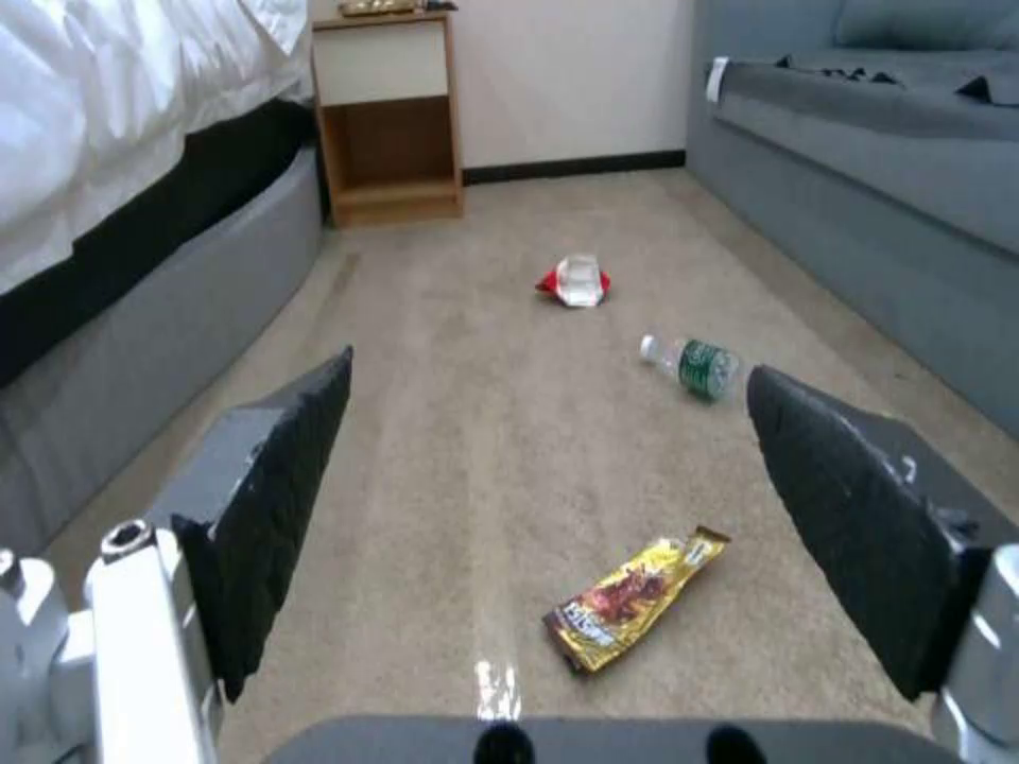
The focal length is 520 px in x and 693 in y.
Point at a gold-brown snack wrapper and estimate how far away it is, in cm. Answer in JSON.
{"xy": [636, 600], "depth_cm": 56.6}
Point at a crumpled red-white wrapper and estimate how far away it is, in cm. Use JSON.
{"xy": [575, 281], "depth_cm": 110.6}
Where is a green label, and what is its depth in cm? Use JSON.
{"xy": [695, 367], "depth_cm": 81.2}
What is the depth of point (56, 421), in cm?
65.7
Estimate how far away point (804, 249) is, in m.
1.173
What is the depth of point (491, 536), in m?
0.651
